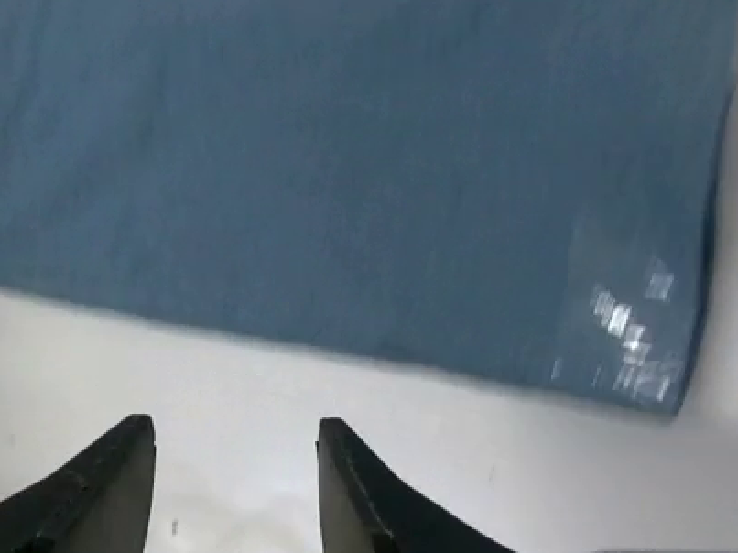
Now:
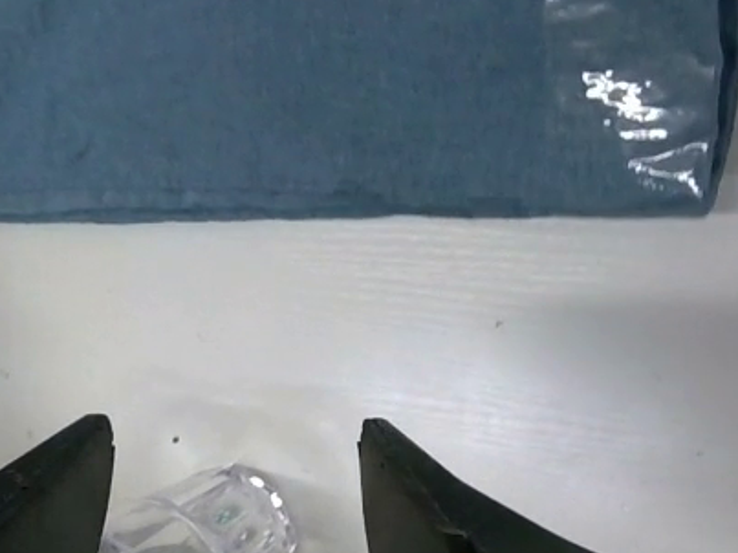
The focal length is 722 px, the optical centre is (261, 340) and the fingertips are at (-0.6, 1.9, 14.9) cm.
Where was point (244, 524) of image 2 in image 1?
out of view
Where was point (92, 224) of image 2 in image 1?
[141, 319]
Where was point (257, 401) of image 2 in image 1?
[254, 505]
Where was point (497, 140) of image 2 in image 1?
[518, 326]
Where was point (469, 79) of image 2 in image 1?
[504, 277]
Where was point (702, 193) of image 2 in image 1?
[673, 400]
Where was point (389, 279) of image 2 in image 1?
[403, 418]
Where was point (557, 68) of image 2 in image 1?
[575, 284]
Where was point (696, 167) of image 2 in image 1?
[671, 381]
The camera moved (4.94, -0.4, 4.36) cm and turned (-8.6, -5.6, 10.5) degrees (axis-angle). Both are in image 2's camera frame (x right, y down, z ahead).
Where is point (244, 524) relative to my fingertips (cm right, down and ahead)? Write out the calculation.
In image 1: out of view, so can't triangulate
Depth ~ 32.7 cm
Right of the camera = (x - centre x) * depth / focal length = (244 - 261) * 32.7 / 722 = -0.8 cm
Down from the camera = (y - centre y) * depth / focal length = (524 - 340) * 32.7 / 722 = 8.3 cm
From the fingertips = (right, down, depth) - fingertips = (-0.8, 8.3, 32.7) - (-0.6, 1.9, 14.9) = (-0.2, 6.4, 17.8) cm
Is that point where the fingertips would close? no
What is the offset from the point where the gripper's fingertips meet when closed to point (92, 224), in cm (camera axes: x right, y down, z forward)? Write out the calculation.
In image 1: (141, 319)
Lens distortion: small
Corrected for the turn = (141, 319) rotated by (8.6, 5.6, -10.5) degrees = (199, 227)
Parallax in x = 199 - 92 = 107 px
Pixels from centre = 199 - 261 = -62 px
Depth = (focal length * move right - pixels from centre * move ahead) / parallax = (722 * 4.94 - (-62) * 4.36) / 107 = (3566.68 - (-270.32)) / 107 = 3837 / 107 = 35.9 cm
Right of the camera = (x - centre x) * depth / focal length = (92 - 261) * 35.9 / 722 = -8.4 cm
Down from the camera = (y - centre y) * depth / focal length = (224 - 340) * 35.9 / 722 = -5.8 cm
From the fingertips = (right, down, depth) - fingertips = (-8.4, -5.8, 35.9) - (-0.6, 1.9, 14.9) = (-7.8, -7.7, 21.0) cm
Is that point where the fingertips would close? no
